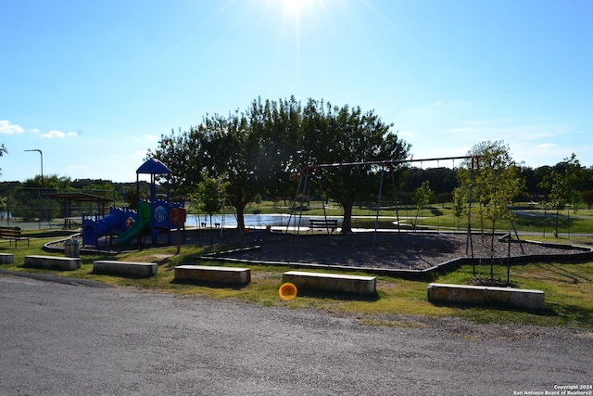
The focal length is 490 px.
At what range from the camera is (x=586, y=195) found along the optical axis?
6056 cm

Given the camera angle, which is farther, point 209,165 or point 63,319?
point 209,165

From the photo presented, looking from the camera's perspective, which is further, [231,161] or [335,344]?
[231,161]

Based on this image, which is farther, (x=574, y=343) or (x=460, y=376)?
(x=574, y=343)

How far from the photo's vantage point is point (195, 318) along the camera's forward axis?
8250mm

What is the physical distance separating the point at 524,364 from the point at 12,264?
16.0m

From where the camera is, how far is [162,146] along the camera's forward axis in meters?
32.4

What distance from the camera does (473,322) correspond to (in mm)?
7777

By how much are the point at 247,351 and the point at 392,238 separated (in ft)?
55.9

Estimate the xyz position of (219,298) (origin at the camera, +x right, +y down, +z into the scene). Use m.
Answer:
(-1.60, 2.07, 10.20)

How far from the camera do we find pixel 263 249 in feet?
63.0

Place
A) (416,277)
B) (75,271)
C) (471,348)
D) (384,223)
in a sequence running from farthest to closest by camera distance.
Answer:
(384,223), (75,271), (416,277), (471,348)

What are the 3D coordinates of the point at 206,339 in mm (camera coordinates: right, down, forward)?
(-1260, 1977, 6891)

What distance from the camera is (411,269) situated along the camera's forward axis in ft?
44.4

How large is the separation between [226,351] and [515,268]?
34.2 feet

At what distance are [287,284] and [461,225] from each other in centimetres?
2925

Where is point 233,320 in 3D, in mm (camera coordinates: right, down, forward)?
(-1026, 2006, 8102)

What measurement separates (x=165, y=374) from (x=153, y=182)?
18196 mm

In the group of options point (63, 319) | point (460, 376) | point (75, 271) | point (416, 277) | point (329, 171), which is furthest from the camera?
point (329, 171)

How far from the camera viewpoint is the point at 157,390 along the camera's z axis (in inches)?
197

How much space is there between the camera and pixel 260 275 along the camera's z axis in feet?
41.2

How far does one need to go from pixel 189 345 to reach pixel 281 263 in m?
7.46

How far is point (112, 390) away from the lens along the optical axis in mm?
5020
